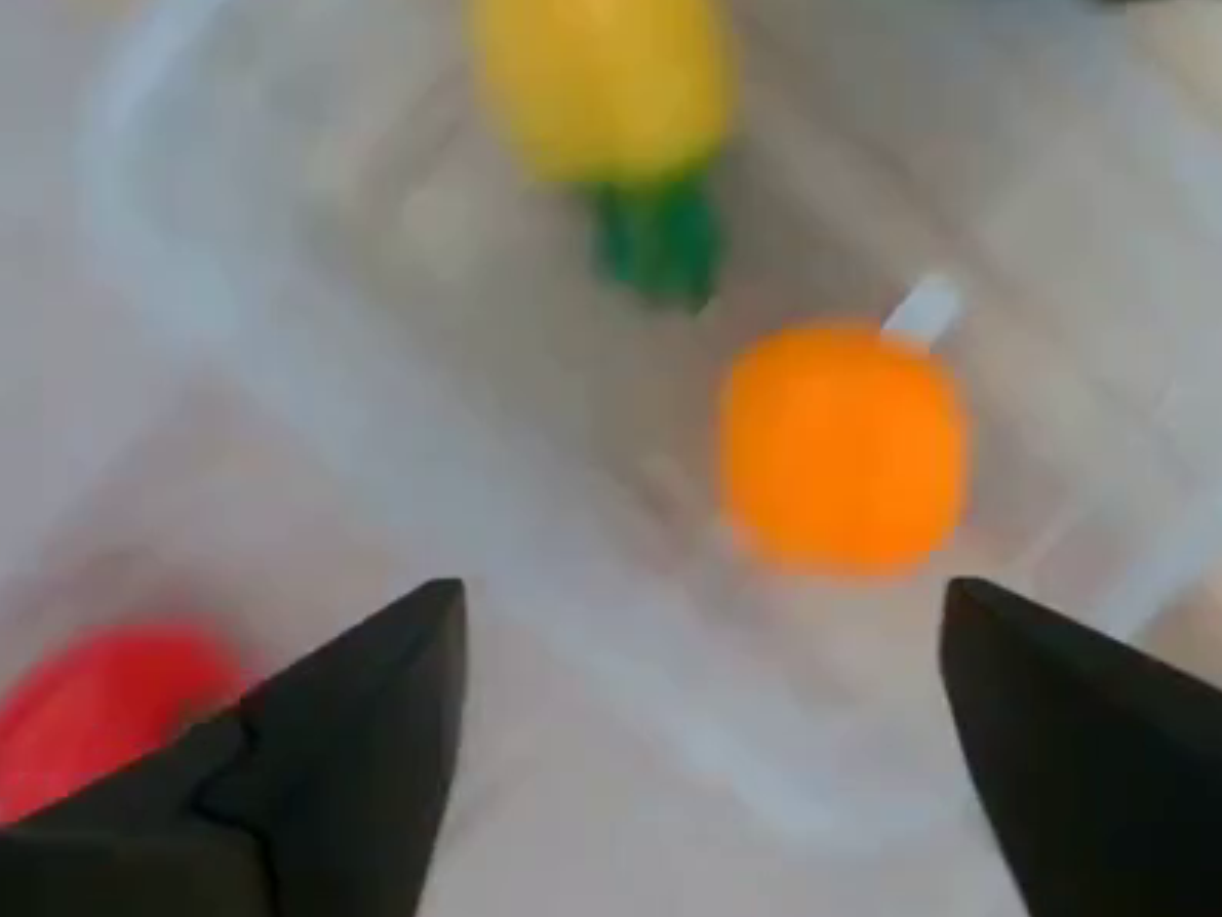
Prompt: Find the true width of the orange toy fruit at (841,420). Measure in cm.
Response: 5.0 centimetres.

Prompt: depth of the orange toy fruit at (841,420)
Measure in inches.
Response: 7.6 inches.

